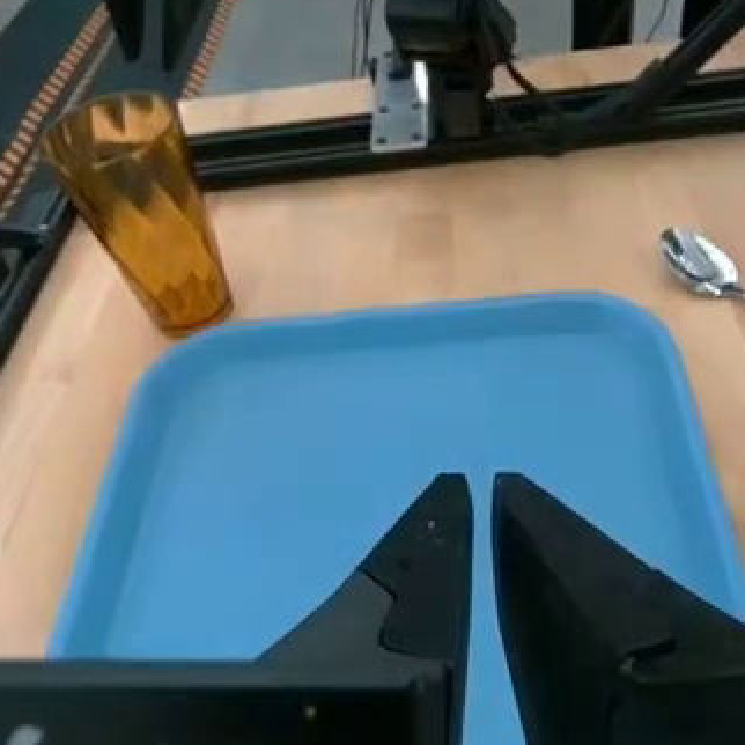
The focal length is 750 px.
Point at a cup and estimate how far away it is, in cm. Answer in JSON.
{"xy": [144, 181], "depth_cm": 47.2}
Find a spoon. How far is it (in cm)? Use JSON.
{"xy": [699, 264], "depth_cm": 53.9}
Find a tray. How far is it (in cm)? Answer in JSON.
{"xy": [304, 415], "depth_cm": 50.9}
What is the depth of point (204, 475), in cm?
48.9
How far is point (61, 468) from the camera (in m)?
0.51
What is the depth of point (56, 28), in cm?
346.0
